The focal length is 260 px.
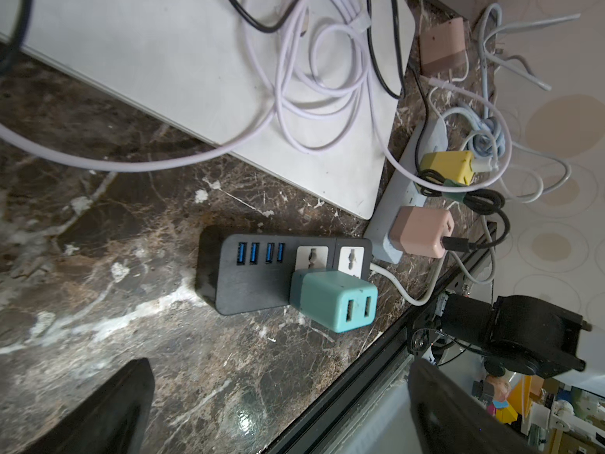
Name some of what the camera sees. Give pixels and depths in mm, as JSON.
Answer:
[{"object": "light blue power strip", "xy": [384, 230], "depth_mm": 276}, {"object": "black power strip", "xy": [263, 274], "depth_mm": 171}, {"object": "yellow adapter", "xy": [445, 162], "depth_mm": 289}, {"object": "pink adapter", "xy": [423, 231], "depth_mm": 252}, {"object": "teal adapter", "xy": [336, 299], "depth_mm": 158}]

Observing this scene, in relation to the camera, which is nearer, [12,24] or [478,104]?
[12,24]

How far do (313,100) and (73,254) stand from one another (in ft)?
0.606

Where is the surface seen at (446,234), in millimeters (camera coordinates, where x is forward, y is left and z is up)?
(256, -130, -7)

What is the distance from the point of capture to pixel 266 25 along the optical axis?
0.171 metres

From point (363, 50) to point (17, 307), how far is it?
0.288 metres

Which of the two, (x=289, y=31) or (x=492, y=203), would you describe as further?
(x=492, y=203)

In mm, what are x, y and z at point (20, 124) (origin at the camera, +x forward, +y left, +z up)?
(105, 127, 43)

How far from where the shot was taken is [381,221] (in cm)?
28.4

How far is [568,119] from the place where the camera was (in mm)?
530

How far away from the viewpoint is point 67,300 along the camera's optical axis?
0.408ft

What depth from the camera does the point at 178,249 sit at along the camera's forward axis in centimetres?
16.1

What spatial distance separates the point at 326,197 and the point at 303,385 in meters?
0.172

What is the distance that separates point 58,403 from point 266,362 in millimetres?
138

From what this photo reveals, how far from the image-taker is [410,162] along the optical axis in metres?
0.317

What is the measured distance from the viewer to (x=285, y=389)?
0.796 feet

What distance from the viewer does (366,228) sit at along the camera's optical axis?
0.982ft

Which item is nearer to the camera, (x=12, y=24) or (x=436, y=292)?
(x=12, y=24)
